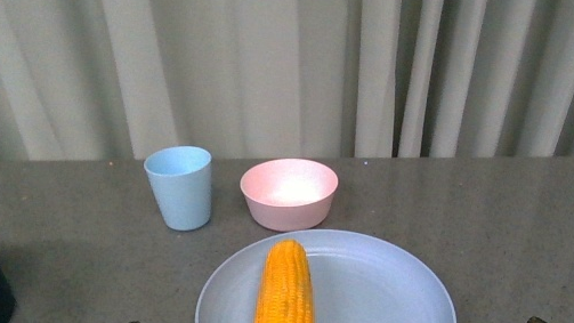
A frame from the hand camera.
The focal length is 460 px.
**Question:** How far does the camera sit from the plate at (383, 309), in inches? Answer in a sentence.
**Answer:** The plate at (383, 309) is at a depth of 16.6 in.

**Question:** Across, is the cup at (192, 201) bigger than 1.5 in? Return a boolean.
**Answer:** true

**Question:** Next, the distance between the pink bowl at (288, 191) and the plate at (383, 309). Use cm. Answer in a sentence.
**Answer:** Taking depth into account, the pink bowl at (288, 191) and the plate at (383, 309) are 23.5 cm apart.

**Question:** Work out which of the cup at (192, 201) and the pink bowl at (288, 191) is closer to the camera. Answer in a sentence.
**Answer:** In this photo, of the cup at (192, 201) and the pink bowl at (288, 191), the one closer to the camera is the cup.

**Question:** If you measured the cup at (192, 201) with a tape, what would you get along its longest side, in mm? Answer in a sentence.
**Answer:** Physically, the cup at (192, 201) is about 101 mm in length.

